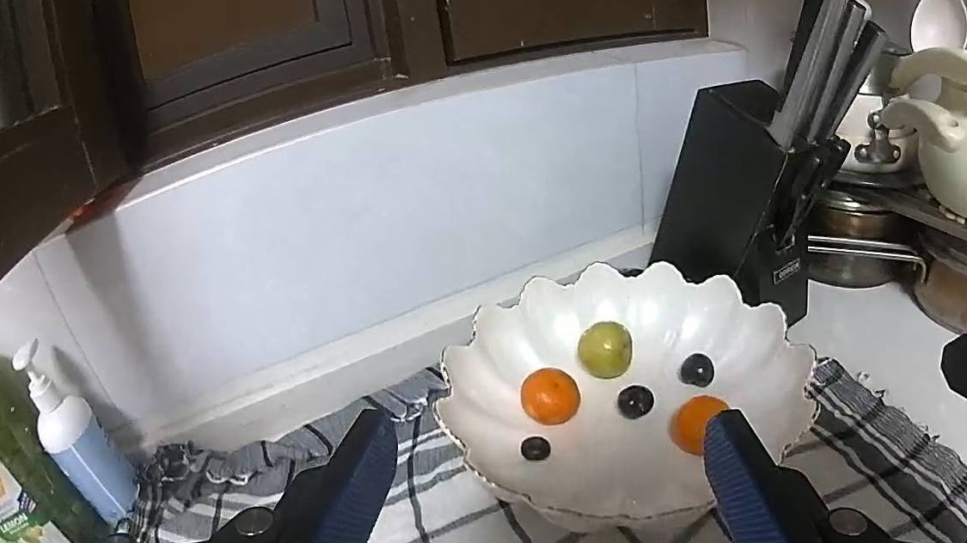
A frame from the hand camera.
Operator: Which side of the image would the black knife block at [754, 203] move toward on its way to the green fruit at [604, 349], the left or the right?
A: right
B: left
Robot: B
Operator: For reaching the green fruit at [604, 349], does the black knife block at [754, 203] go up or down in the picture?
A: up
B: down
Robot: B
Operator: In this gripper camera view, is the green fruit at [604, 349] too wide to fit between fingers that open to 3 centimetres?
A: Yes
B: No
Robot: A
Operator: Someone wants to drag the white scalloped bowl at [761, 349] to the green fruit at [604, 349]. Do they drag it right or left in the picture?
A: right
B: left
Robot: B
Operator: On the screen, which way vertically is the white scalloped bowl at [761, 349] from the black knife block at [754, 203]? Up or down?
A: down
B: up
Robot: A
